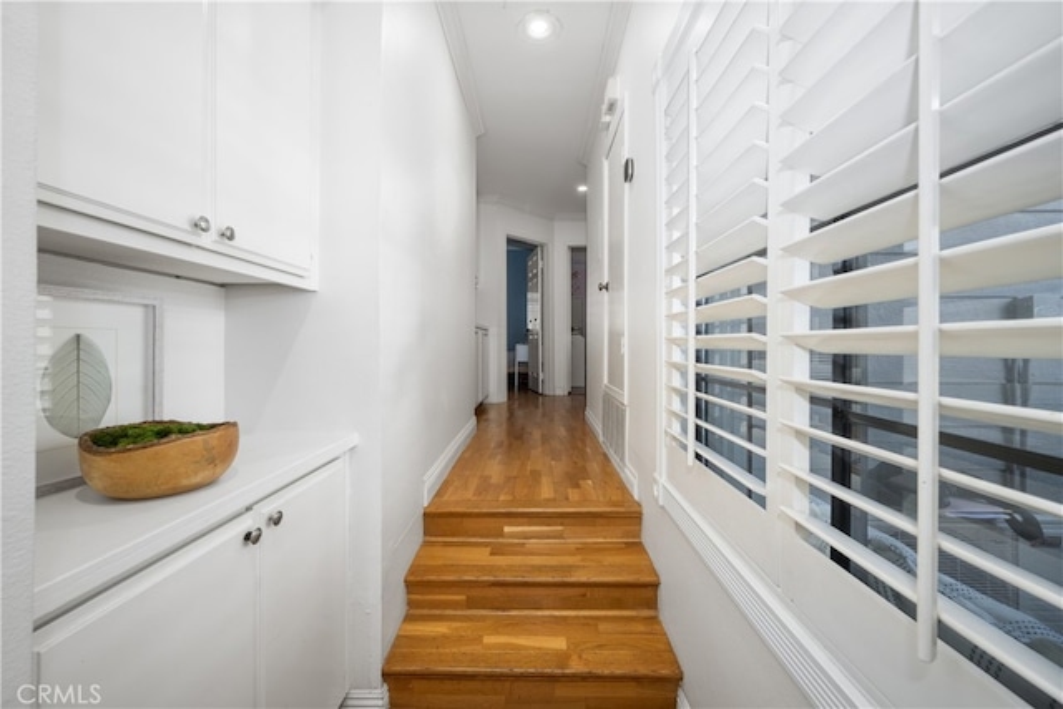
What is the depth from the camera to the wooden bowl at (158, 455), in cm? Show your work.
Opposite edges: (77, 458), (236, 458)
Real size parallel to the image plane ≈ 28.7 cm
Apparent size = 236 − 77 = 159 px
Focal length ≈ 390 px
Distance = focal length × real size / apparent size = 390 × 28.7 / 159 = 70.4 cm
